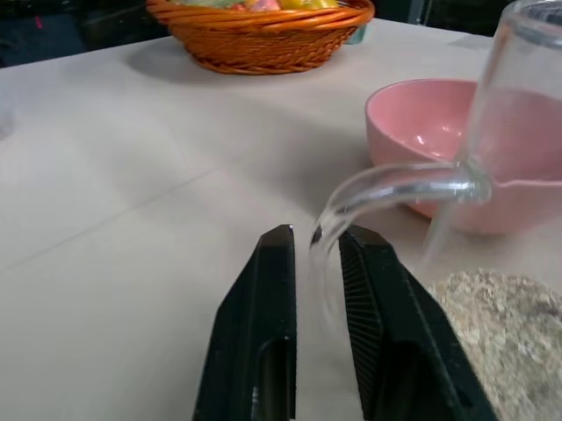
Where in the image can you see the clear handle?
(386, 186)

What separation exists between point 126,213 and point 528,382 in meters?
0.21

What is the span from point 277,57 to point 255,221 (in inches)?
10.15

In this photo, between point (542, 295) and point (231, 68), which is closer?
point (542, 295)

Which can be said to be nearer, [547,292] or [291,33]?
[547,292]

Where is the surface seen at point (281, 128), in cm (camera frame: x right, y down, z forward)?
(0.0, -7.4, 29.7)

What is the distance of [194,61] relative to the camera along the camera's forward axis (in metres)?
0.45

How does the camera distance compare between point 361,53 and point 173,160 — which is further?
point 361,53

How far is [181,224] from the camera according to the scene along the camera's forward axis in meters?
0.20

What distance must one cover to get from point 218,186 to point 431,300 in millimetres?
183

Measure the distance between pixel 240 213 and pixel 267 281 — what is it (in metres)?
0.14

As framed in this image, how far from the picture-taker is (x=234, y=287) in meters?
0.07

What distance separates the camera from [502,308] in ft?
0.46

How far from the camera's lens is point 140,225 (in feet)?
0.65

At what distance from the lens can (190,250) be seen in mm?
182

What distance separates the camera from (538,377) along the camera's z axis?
12.0 cm

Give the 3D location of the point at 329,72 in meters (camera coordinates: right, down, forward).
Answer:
(0.058, -0.169, 0.411)

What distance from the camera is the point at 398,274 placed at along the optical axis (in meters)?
0.07
